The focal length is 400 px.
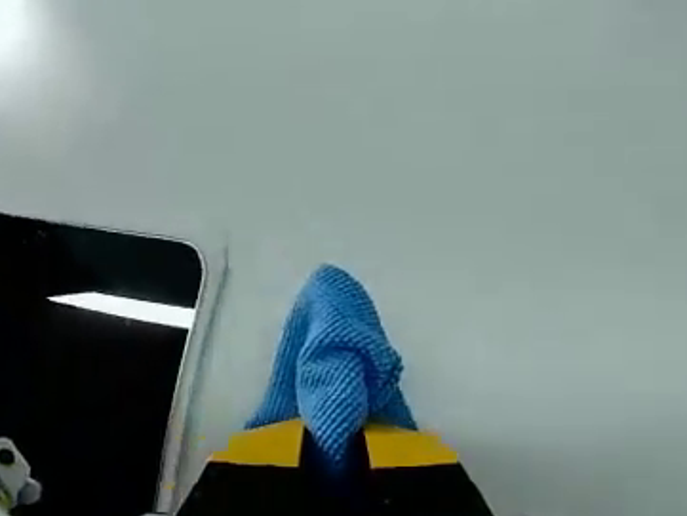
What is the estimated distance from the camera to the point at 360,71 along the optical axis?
0.603 feet

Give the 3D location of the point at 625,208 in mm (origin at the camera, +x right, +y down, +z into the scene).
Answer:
(125, -20, 145)

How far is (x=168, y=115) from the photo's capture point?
0.613 ft

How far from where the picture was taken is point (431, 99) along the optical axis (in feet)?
0.568

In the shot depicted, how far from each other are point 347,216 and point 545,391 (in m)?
0.099

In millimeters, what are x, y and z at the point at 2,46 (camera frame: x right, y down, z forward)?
(-377, -237, 279)

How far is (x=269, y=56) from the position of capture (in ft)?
0.642

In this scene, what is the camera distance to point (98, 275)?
15.1 cm

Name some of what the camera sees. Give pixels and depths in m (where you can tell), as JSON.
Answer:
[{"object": "mirror", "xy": [61, 353]}, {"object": "cloth", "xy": [333, 343], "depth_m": 0.107}]

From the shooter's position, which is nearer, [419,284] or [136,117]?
[419,284]

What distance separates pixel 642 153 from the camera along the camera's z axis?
15.4 centimetres

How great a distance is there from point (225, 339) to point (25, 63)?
0.336 m

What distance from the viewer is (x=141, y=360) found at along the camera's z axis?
0.135 m

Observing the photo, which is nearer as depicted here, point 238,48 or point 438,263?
point 438,263

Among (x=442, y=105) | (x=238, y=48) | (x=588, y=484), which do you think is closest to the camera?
(x=588, y=484)

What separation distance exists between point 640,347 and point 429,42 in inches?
7.01

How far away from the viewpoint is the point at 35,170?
0.614 feet

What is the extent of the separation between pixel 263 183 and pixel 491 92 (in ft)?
0.383
